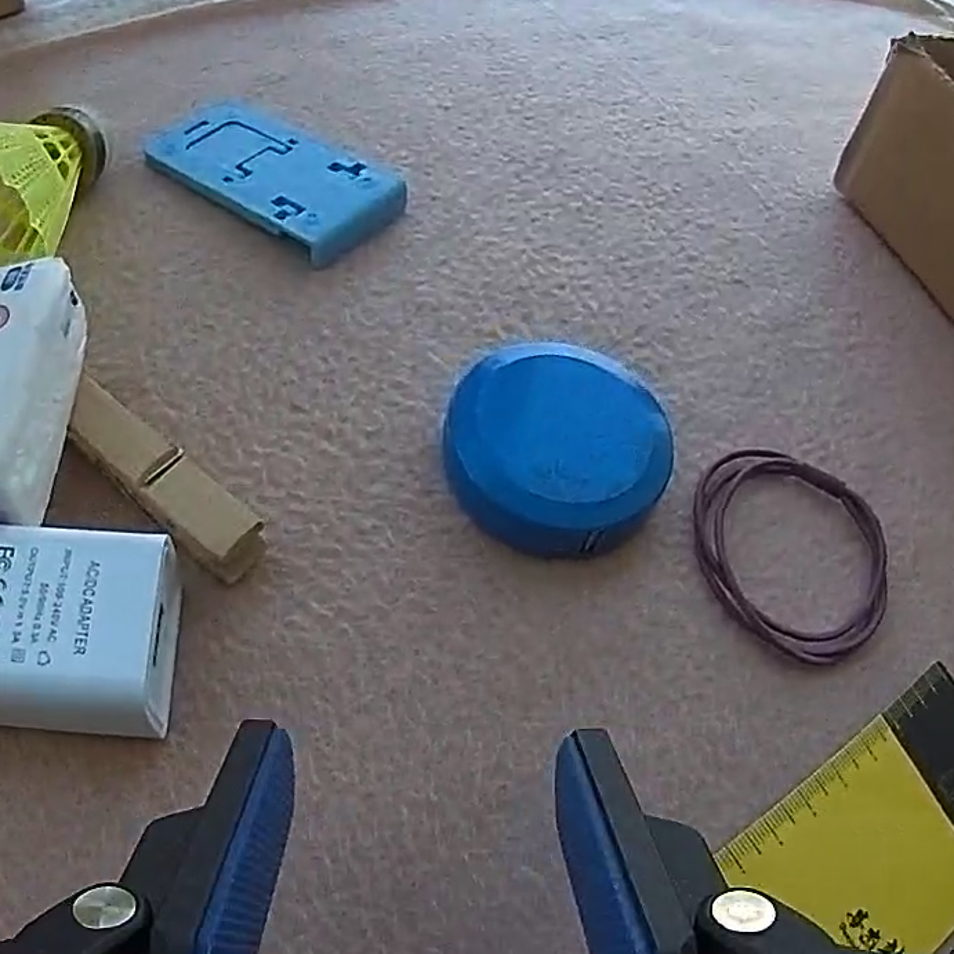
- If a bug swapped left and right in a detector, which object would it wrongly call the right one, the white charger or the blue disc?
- The white charger.
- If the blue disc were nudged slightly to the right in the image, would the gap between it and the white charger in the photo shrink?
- No.
